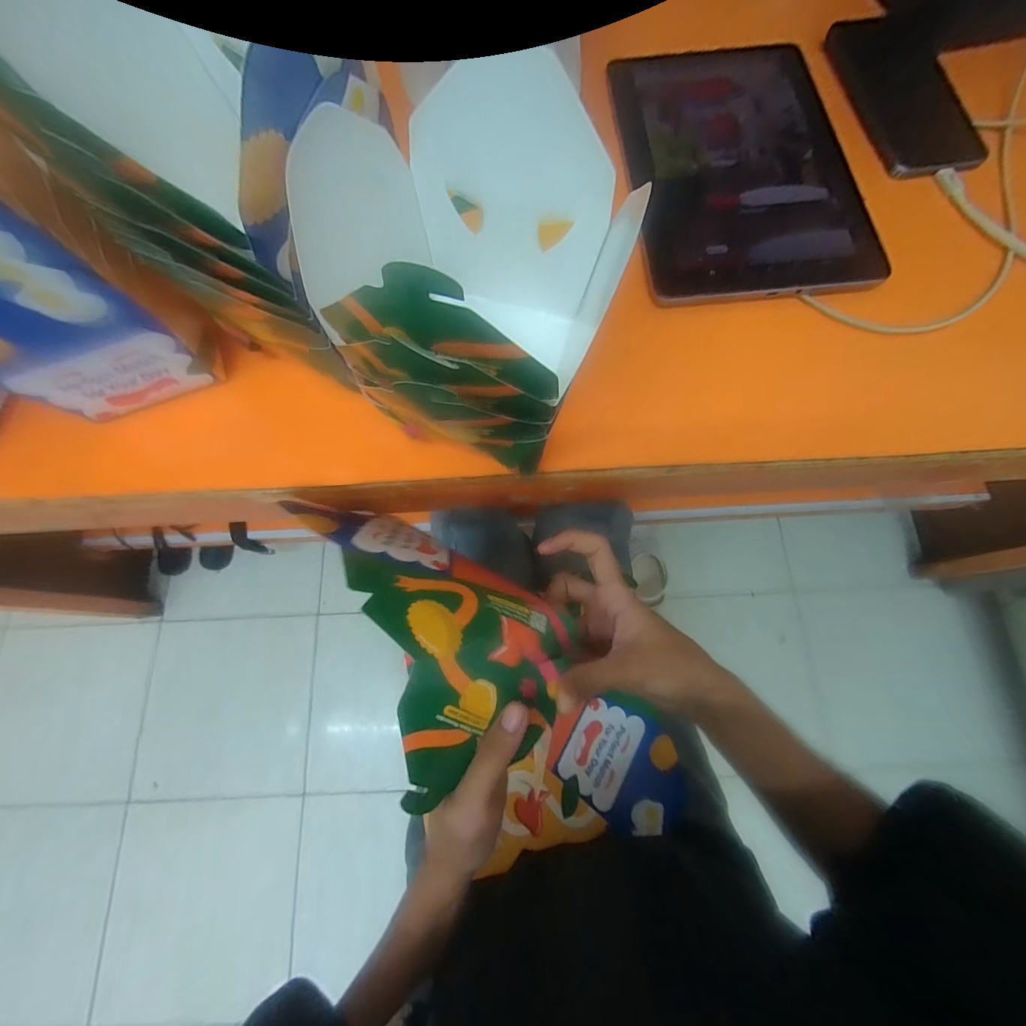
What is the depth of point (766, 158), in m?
0.33
